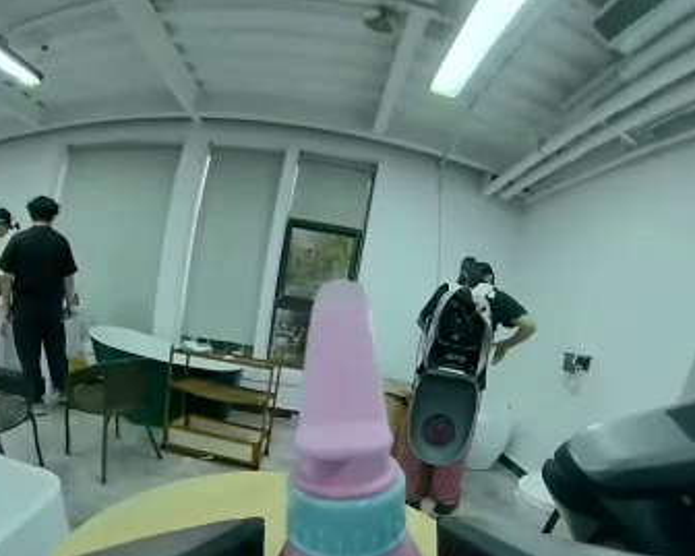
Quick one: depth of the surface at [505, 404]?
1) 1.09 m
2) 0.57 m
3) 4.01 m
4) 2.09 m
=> 4
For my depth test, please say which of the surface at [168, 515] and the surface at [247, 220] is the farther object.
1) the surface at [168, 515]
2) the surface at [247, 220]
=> 2
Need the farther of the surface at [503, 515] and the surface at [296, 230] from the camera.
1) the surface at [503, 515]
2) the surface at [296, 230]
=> 2
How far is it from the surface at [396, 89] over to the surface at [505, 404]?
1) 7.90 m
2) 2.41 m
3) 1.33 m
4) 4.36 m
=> 2
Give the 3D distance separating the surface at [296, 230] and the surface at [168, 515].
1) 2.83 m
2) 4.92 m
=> 1
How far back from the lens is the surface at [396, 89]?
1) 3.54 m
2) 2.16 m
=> 2
